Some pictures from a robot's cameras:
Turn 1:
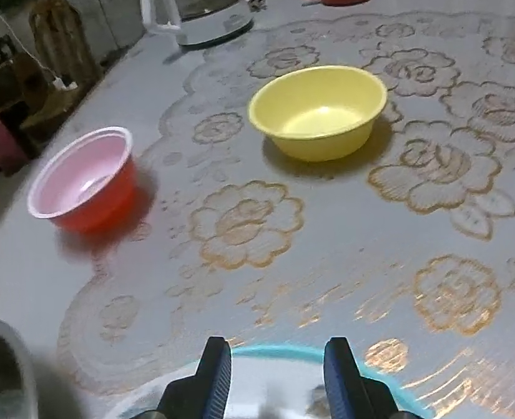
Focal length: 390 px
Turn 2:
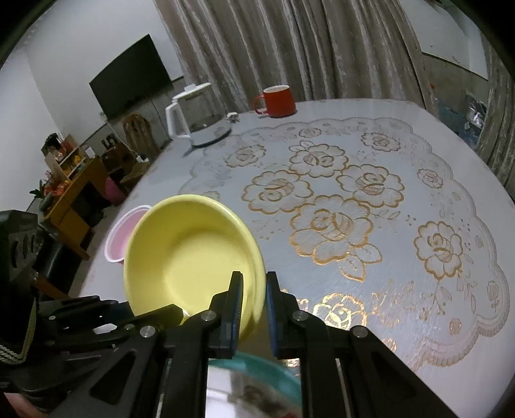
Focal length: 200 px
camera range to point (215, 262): 0.153 meters.
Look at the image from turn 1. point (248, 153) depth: 0.342 meters.
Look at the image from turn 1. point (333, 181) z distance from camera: 0.290 meters.
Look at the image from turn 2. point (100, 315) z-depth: 0.113 meters.
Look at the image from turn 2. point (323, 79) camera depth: 1.233 meters.
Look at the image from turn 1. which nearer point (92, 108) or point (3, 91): Point (92, 108).
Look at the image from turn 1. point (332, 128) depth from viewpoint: 0.335 meters.
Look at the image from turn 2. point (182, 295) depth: 0.154 meters.
